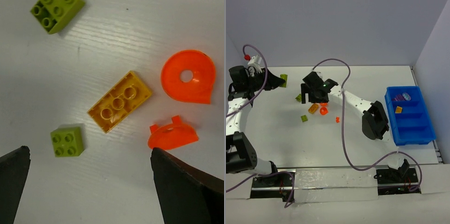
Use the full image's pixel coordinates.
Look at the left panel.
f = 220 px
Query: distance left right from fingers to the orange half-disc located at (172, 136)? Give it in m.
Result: 0.08 m to the right
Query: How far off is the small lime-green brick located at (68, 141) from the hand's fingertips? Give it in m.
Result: 0.10 m
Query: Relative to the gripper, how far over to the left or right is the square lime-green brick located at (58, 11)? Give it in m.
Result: 0.03 m to the left
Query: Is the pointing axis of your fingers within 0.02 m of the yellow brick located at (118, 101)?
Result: No
